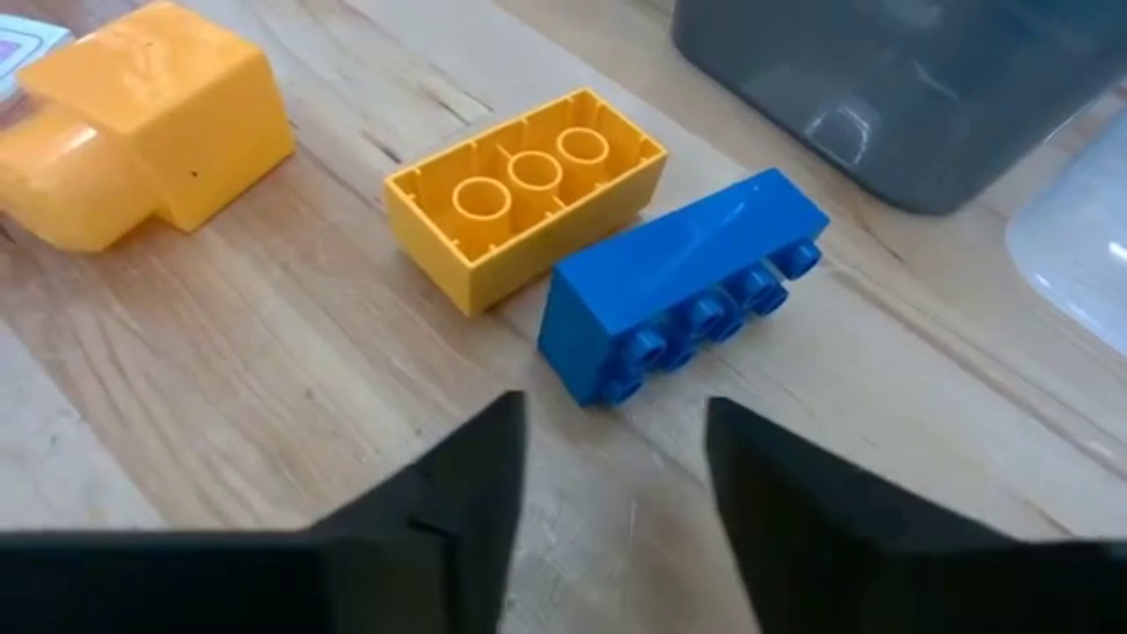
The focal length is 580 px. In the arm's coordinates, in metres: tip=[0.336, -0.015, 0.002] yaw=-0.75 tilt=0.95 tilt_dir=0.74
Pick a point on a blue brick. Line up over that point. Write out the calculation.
Blue brick: pixel (678, 282)
Spot straight below the gripper: (603, 455)
Offset right in the image ≈ 0.010 m
Offset up in the image ≈ 0.024 m
Image right, in the arm's axes = (cos(yaw), sin(yaw)) = (cos(-0.75), sin(-0.75)) = (0.732, -0.682)
Image up, in the arm's axes = (-sin(yaw), cos(yaw)) = (0.682, 0.732)
Move = offset right × image right + offset up × image up = 0.010 × (0.732, -0.682) + 0.024 × (0.682, 0.732) = (0.024, 0.011) m
Target = tip + move = (0.336, -0.015) + (0.024, 0.011) = (0.360, -0.004) m
Length of the move = √(0.024² + 0.011²) = 0.026 m
Lined up before moving (within 0.02 m)? 0.026 ≥ 0.02, so no
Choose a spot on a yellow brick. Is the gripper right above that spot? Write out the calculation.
Yellow brick: pixel (525, 191)
Spot straight below the gripper: (603, 455)
Offset right in the image ≈ -0.021 m
Offset up in the image ≈ 0.055 m
Image right, in the arm's axes = (cos(yaw), sin(yaw)) = (cos(-0.75), sin(-0.75)) = (0.732, -0.682)
Image up, in the arm's axes = (-sin(yaw), cos(yaw)) = (0.682, 0.732)
Move = offset right × image right + offset up × image up = -0.021 × (0.732, -0.682) + 0.055 × (0.682, 0.732) = (0.022, 0.055) m
Target = tip + move = (0.336, -0.015) + (0.022, 0.055) = (0.358, 0.040) m
Length of the move = √(0.022² + 0.055²) = 0.059 m
Lined up (within 0.02 m)? 0.059 ≥ 0.02, so no
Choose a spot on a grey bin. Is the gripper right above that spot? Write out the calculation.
Grey bin: pixel (916, 80)
Spot straight below the gripper: (603, 455)
Offset right in the image ≈ 0.083 m
Offset up in the image ≈ 0.096 m
Image right, in the arm's axes = (cos(yaw), sin(yaw)) = (cos(-0.75), sin(-0.75)) = (0.732, -0.682)
Image up, in the arm's axes = (-sin(yaw), cos(yaw)) = (0.682, 0.732)
Move = offset right × image right + offset up × image up = 0.083 × (0.732, -0.682) + 0.096 × (0.682, 0.732) = (0.126, 0.014) m
Target = tip + move = (0.336, -0.015) + (0.126, 0.014) = (0.462, -0.001) m
Length of the move = √(0.126² + 0.014²) = 0.127 m
Lined up (within 0.02 m)? 0.127 ≥ 0.02, so no
